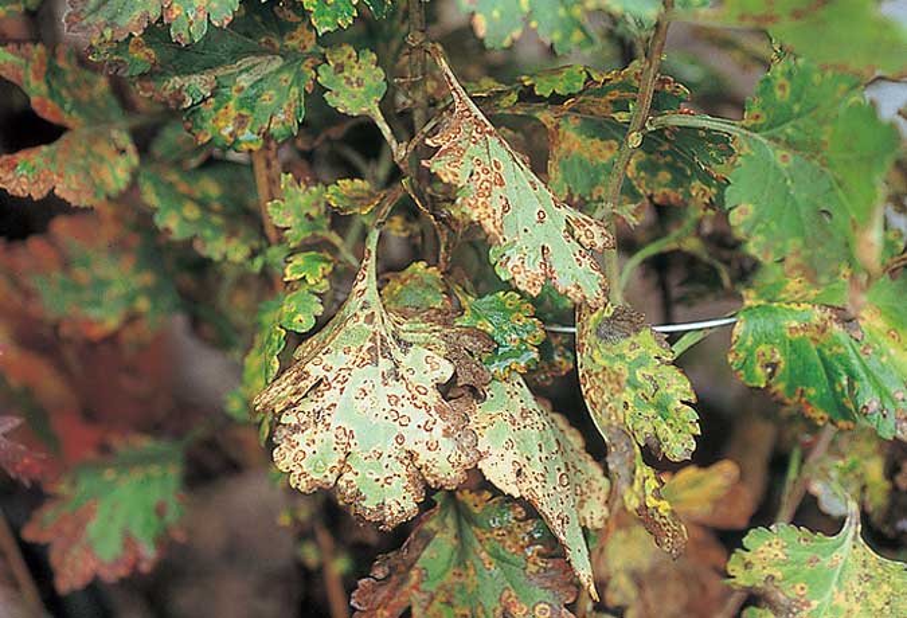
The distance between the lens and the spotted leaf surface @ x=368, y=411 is thirteen inches.
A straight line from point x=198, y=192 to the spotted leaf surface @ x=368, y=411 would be five inches long.
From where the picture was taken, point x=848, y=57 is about eleven inches away.
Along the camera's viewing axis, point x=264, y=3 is fifteen inches out.
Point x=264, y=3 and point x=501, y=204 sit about four inches from each other.
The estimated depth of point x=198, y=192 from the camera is seventeen inches.
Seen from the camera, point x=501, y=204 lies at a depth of thirteen inches.
